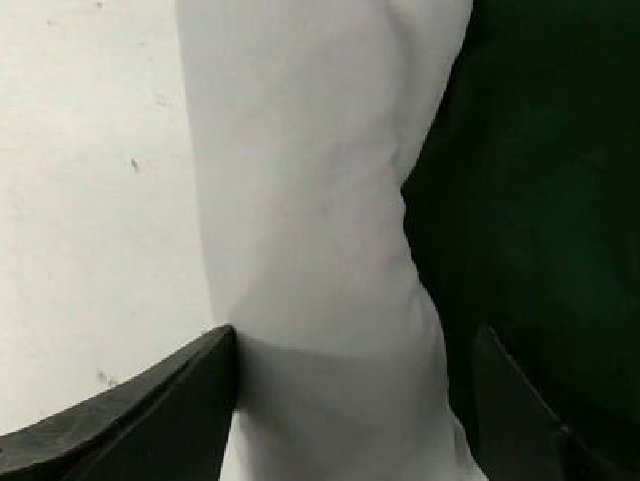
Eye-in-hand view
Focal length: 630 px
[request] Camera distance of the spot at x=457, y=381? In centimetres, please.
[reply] 17.4 cm
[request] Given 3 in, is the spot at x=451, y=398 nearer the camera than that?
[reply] no
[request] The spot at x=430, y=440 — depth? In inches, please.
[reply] 6.0 in
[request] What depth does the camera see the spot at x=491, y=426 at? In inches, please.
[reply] 4.7 in
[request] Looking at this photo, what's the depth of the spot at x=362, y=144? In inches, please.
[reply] 5.4 in
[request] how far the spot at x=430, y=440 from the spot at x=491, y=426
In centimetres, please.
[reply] 3.6 cm
